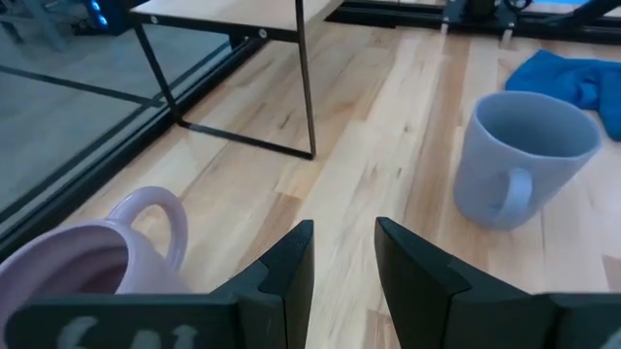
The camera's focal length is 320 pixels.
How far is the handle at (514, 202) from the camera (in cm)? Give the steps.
True size ≈ 4.1 cm
Edge pixels: (509, 223), (523, 168)
Size in the image = √((523 - 509)² + (223 - 168)²) = 57 px
Distance = focal length · true size / size in the image = 320 · 4.1 / 57 = 23.0 cm
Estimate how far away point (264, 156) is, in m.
0.378
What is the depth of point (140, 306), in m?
0.035
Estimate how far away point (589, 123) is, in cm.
23.9
